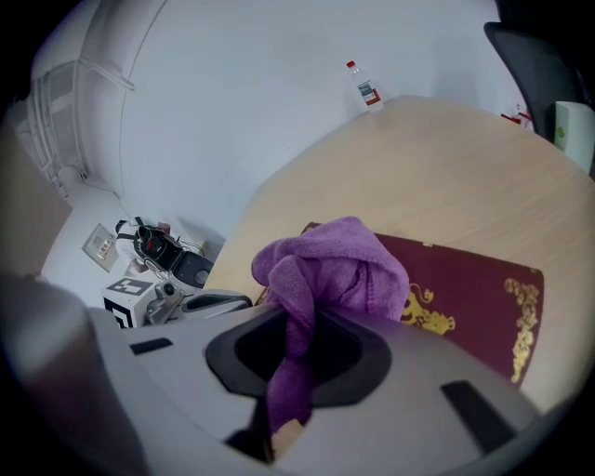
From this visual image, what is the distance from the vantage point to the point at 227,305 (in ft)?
0.482

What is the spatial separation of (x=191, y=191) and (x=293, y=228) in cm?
127.3

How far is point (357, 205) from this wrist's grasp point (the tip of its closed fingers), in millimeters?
186

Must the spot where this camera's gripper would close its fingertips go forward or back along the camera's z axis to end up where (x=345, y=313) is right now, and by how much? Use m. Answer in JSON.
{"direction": "back", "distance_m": 0.024}

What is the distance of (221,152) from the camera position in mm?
779

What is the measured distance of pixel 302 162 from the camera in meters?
0.595

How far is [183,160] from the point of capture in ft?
2.714

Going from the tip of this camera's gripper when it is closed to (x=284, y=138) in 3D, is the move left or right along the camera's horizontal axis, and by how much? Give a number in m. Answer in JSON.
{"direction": "left", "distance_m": 0.087}

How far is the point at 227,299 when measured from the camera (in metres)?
0.167

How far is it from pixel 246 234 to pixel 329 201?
0.342 m

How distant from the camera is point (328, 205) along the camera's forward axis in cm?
28.0

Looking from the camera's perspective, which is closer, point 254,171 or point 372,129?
point 372,129

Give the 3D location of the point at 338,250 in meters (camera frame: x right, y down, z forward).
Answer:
(0.030, 0.013, 0.106)

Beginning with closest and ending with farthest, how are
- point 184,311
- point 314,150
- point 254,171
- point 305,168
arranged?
point 184,311 < point 305,168 < point 314,150 < point 254,171

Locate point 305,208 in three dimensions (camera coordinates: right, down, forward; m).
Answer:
(0.011, -0.061, 0.333)

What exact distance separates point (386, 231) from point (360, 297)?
10.5 cm

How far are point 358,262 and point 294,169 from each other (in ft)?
1.970

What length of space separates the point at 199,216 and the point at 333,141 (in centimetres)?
143.4

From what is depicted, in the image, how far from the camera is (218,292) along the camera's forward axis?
0.593ft

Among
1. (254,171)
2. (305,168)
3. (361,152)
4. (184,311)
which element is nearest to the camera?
(184,311)

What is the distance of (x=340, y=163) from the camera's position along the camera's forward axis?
14.02 inches

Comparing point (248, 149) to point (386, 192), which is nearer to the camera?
point (386, 192)

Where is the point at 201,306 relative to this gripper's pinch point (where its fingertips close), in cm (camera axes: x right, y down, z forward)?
(-13.6, 5.2, 5.8)

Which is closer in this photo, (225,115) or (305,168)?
(305,168)

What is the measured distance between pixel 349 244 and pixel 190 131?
1.185 meters

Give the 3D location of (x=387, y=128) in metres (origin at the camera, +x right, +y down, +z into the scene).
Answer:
(0.252, -0.307, 0.312)

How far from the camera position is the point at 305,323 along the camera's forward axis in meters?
0.090
